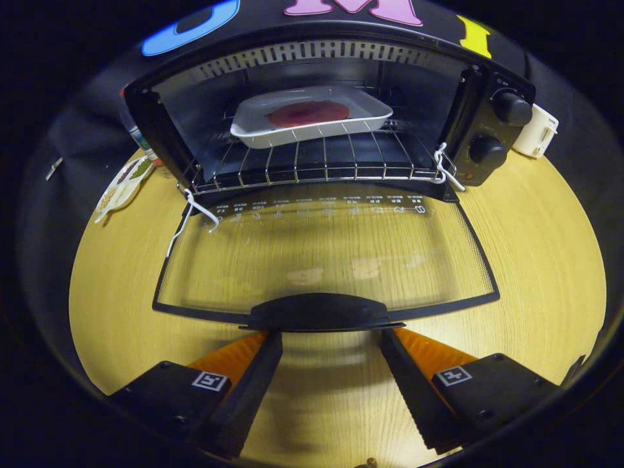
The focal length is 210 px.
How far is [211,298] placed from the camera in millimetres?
174

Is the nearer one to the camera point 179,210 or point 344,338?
point 344,338

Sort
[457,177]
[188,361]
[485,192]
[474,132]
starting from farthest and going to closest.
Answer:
1. [485,192]
2. [457,177]
3. [188,361]
4. [474,132]

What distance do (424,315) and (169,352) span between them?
24.3 cm

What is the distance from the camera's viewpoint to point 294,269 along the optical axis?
18.2 centimetres

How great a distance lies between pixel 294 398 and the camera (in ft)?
0.40

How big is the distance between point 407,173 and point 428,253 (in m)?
0.09

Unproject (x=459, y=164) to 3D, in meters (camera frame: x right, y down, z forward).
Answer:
(0.140, -0.080, 0.159)

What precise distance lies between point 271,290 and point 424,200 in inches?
7.36

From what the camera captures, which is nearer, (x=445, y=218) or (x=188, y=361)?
(x=188, y=361)

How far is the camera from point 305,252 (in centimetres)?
18.9

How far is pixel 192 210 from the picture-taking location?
21.3 centimetres

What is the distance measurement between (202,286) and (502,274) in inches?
11.97

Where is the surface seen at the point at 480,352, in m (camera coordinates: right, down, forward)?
(0.150, 0.123, 0.117)

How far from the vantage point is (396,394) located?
113 millimetres

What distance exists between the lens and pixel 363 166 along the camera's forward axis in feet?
0.57

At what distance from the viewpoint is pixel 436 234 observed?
183mm

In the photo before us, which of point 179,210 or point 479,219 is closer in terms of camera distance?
point 479,219

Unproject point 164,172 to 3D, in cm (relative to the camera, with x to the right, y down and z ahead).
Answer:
(-26.3, -12.5, 29.3)

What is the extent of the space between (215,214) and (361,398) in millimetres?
252

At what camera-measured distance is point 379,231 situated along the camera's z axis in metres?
0.19

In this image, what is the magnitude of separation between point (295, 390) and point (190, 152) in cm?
26.3

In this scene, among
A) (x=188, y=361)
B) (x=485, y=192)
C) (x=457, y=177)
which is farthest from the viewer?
(x=485, y=192)
